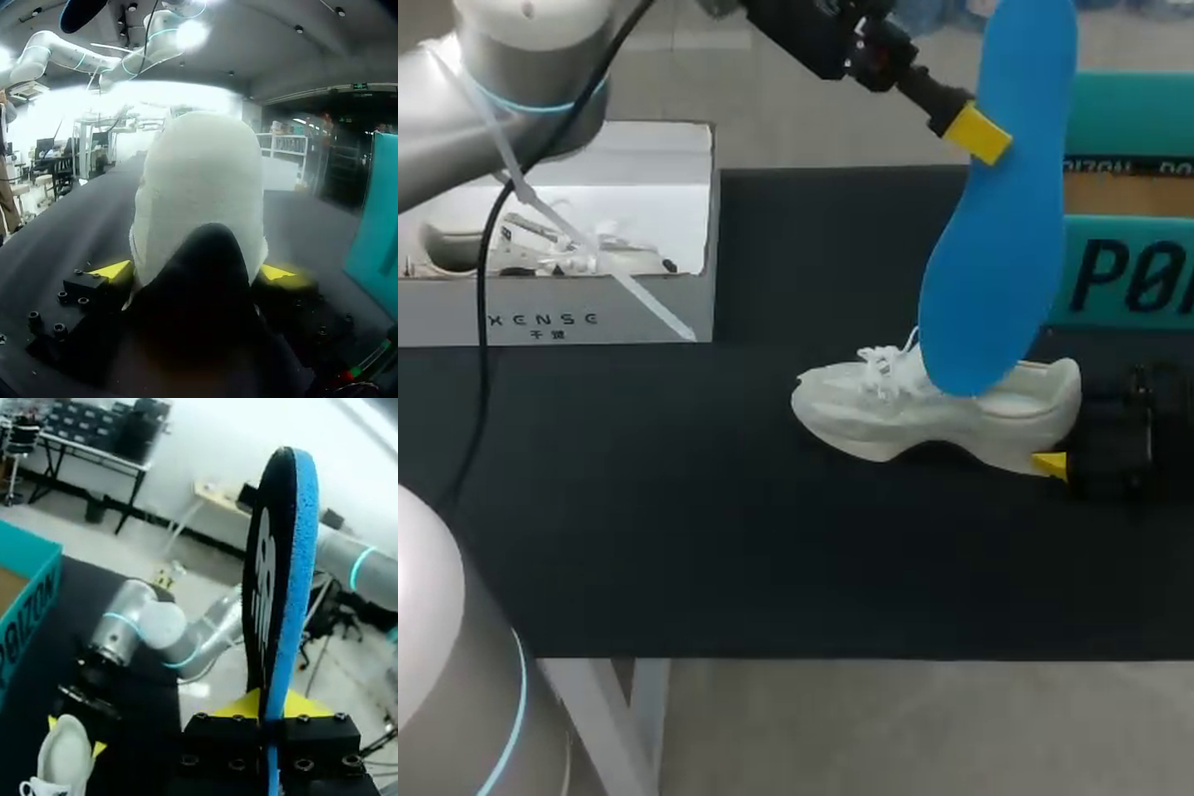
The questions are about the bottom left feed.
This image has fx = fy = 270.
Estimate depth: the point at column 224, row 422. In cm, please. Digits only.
238.0
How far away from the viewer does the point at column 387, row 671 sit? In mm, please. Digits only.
2771
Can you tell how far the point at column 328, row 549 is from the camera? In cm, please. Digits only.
49.5
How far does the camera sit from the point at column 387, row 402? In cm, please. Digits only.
186.0
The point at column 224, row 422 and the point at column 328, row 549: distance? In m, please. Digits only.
2.572
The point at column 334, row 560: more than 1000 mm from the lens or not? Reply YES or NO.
NO.
